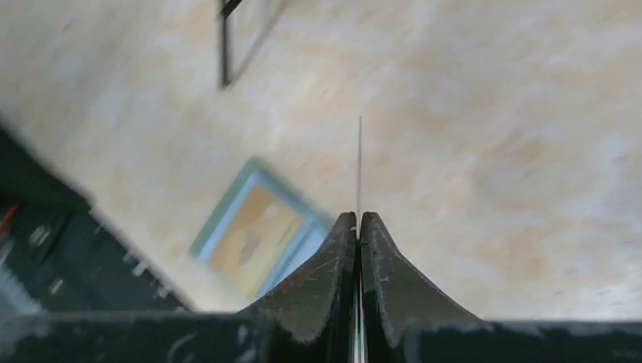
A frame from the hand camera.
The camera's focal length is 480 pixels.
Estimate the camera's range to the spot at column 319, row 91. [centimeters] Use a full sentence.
The depth of the spot at column 319, row 91 is 40.1 cm.
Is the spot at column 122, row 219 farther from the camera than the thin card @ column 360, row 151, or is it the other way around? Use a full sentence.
In this photo, of the spot at column 122, row 219 and the thin card @ column 360, row 151, the more distant one is the spot at column 122, row 219.
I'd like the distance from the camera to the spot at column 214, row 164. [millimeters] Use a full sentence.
The camera sees the spot at column 214, row 164 at a depth of 443 mm.
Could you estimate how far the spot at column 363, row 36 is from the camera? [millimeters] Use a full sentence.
Measured from the camera, the spot at column 363, row 36 is 386 mm away.
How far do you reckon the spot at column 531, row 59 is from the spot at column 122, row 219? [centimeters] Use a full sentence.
The segment joining the spot at column 531, row 59 and the spot at column 122, row 219 has a length of 39.6 cm.
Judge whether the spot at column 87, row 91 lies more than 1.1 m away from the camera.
no
